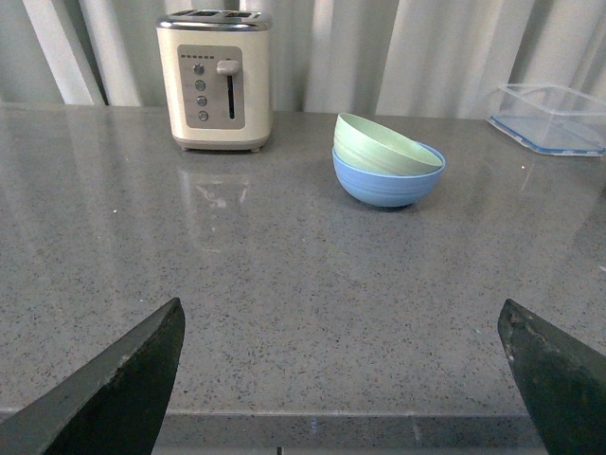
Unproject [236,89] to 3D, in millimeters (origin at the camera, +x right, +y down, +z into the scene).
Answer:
(-91, -196, 515)

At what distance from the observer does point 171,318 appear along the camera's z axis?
0.296 feet

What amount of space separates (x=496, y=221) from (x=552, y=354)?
0.40 m

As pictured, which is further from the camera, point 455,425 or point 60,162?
point 60,162

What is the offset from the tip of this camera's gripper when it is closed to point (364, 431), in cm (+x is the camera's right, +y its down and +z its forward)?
(2.9, 10.1, 13.0)

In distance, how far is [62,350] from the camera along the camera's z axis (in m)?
0.26

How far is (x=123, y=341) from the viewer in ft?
0.26

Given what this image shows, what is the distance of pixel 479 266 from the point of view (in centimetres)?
36.5

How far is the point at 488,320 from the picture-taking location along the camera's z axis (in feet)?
0.99

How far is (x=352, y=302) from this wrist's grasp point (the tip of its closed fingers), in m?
0.22

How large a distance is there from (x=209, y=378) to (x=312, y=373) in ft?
0.23

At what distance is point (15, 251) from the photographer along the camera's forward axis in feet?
1.18

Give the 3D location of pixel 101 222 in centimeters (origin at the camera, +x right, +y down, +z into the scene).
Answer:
(-21.9, -1.2, 41.0)

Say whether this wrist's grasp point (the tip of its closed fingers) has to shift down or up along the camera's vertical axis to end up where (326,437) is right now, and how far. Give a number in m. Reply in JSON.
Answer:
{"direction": "down", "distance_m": 0.105}

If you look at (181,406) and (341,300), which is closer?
(181,406)

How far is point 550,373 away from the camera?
8.2 centimetres

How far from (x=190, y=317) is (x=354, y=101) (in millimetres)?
642

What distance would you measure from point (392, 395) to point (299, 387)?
60 millimetres

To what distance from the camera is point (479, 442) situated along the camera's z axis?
0.23 m

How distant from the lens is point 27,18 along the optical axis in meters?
0.71

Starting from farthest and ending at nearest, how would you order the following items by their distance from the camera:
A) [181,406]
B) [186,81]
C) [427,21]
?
[427,21] > [186,81] > [181,406]

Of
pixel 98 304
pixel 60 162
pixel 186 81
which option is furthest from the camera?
pixel 60 162

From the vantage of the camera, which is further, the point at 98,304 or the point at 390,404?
the point at 98,304

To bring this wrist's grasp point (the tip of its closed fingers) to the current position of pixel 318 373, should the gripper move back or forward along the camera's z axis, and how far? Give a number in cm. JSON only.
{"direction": "forward", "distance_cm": 15.3}

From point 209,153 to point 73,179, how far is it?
19.2 cm

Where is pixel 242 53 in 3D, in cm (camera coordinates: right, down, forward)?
(-7.8, -23.5, 49.3)

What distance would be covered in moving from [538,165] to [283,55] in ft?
1.66
